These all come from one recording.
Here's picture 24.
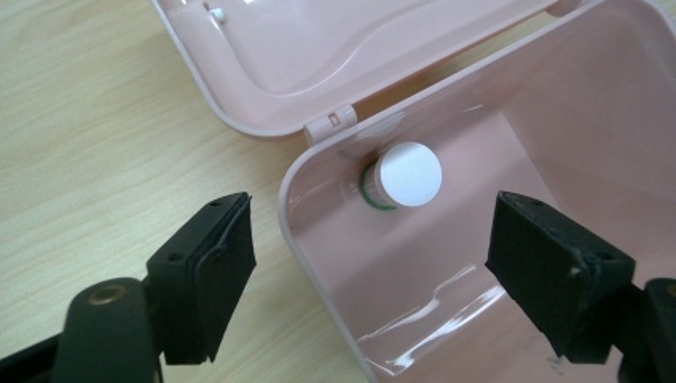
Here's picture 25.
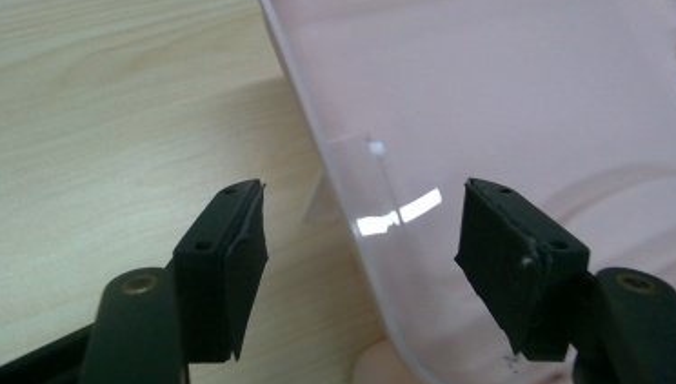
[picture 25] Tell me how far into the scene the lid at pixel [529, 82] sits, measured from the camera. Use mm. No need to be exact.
194 mm

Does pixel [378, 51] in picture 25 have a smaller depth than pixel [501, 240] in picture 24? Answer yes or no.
no

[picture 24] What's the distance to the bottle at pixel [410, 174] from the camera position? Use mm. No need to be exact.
211 mm

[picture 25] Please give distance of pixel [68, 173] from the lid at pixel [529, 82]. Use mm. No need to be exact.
232 mm

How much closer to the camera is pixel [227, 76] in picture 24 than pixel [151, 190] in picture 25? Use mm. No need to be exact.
50 mm

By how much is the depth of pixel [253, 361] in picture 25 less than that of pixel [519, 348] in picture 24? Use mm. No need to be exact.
63 mm

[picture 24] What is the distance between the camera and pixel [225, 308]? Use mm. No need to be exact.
79 mm

